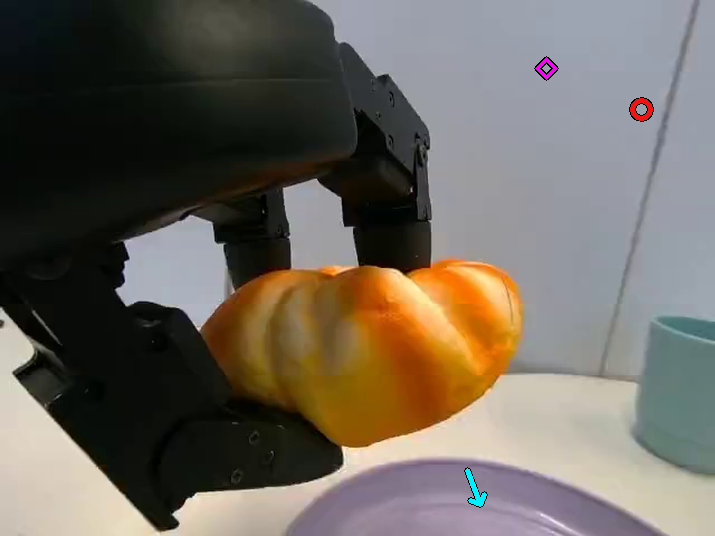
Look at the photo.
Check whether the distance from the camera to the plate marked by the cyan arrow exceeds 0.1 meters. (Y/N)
Y.
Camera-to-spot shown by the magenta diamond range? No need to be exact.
0.37 meters or so.
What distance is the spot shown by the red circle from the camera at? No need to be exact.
Close to 0.37 meters.
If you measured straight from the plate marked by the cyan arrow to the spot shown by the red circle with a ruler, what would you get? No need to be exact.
The distance is about 0.35 meters.
